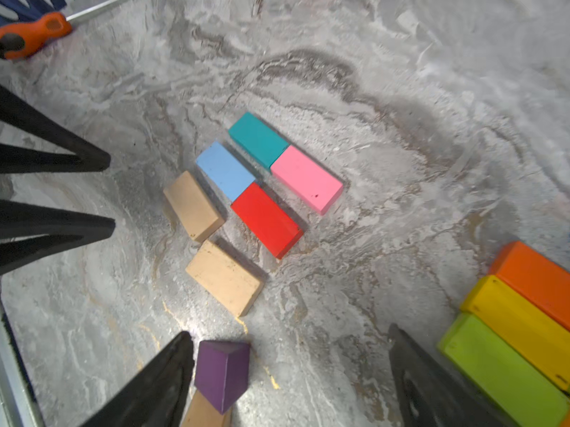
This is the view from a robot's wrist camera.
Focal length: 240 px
The distance between the camera and the plain wooden block at x=204, y=411 comes out to 149 millimetres.
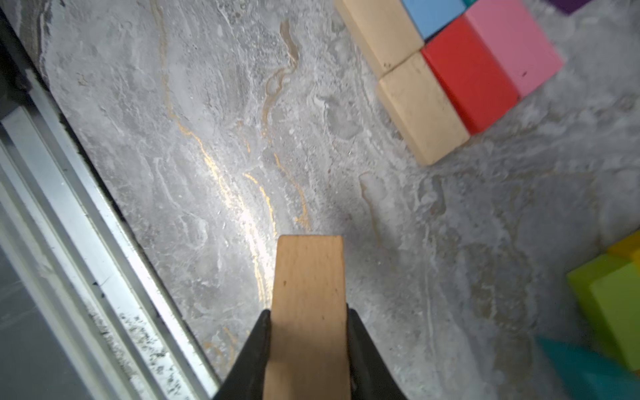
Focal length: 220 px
The distance between the camera and the plain wood block at x=310, y=277 comes out to 89 millimetres.
